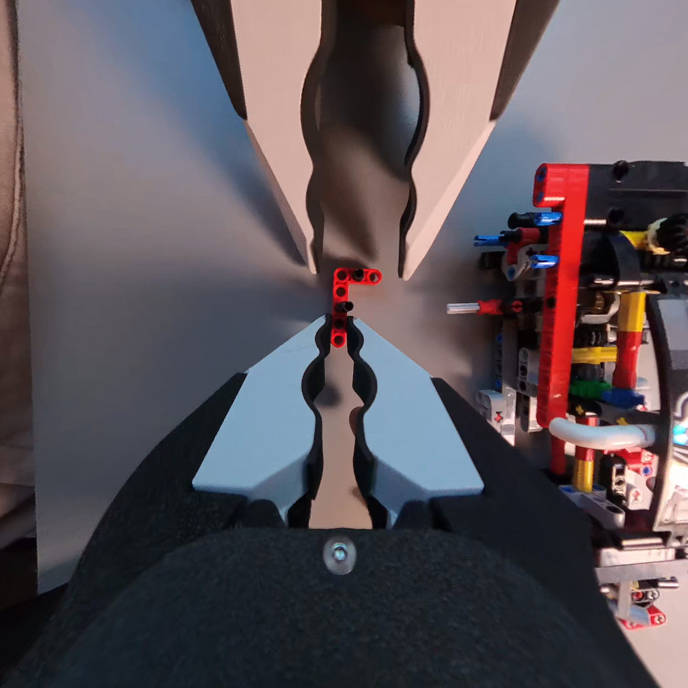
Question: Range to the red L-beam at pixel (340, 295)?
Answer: 15.0 cm.

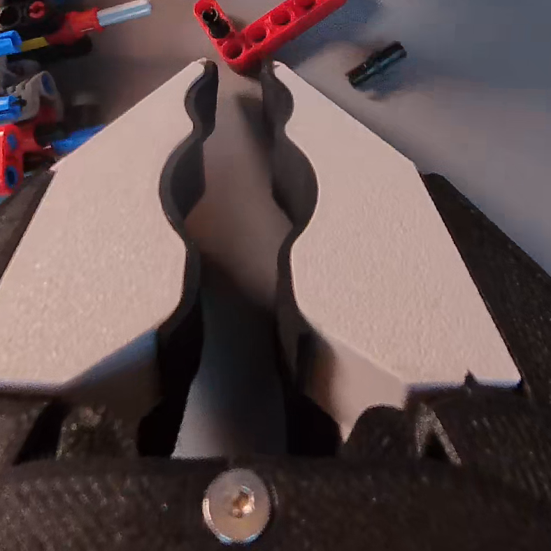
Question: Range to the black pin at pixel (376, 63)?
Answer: 13.8 cm.

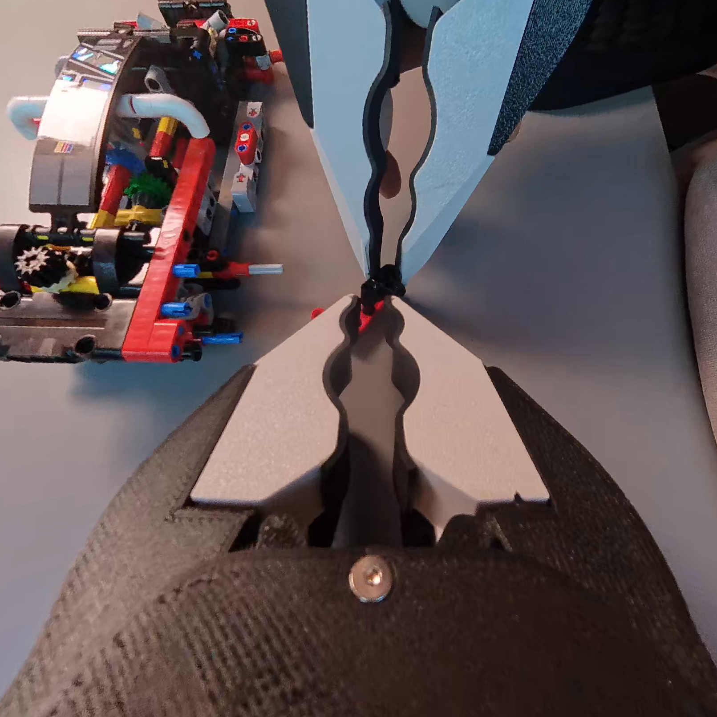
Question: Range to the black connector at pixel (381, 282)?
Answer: 15.5 cm.

